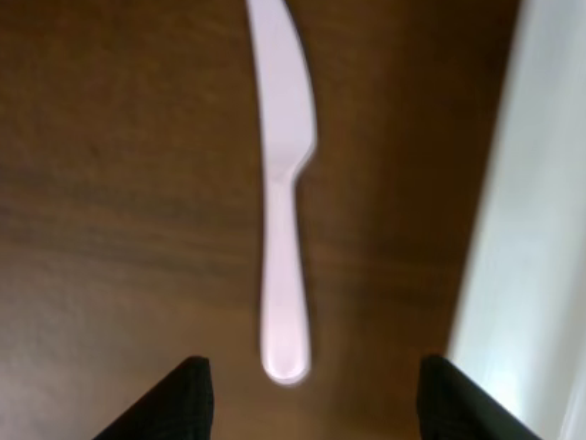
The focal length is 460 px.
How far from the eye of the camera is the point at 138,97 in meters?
0.20

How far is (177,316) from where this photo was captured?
21.9 centimetres

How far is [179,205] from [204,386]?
0.421 feet

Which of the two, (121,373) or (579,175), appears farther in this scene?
(121,373)

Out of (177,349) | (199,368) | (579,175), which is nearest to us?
(199,368)

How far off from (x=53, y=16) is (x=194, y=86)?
0.215ft

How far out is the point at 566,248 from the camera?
7.92 inches

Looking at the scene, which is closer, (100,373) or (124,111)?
(124,111)

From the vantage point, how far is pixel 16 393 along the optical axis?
231mm

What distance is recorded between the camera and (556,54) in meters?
0.19

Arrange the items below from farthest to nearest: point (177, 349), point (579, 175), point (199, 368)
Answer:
point (177, 349)
point (579, 175)
point (199, 368)

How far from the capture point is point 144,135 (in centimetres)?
20.5

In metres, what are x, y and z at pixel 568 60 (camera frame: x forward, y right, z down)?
(0.187, 0.116, -0.067)

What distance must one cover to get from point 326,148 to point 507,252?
94 millimetres

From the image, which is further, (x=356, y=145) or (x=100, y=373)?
(x=100, y=373)

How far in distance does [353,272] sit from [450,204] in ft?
0.17

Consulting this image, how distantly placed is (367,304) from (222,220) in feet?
0.25

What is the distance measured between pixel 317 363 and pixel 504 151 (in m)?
0.13

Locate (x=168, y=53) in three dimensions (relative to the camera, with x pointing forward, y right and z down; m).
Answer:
(0.198, -0.053, -0.071)

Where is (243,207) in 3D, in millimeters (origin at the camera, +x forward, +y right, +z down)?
(208, -22, -6)

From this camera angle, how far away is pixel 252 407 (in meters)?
0.23

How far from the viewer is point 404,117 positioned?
0.20 metres

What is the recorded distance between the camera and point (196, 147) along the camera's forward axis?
0.670 ft
